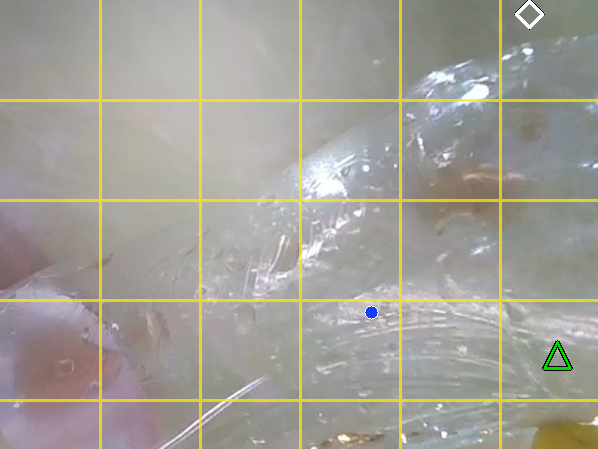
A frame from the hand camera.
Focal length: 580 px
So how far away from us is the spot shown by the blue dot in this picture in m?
0.13
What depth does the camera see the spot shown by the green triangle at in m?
0.13
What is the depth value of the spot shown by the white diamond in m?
0.12
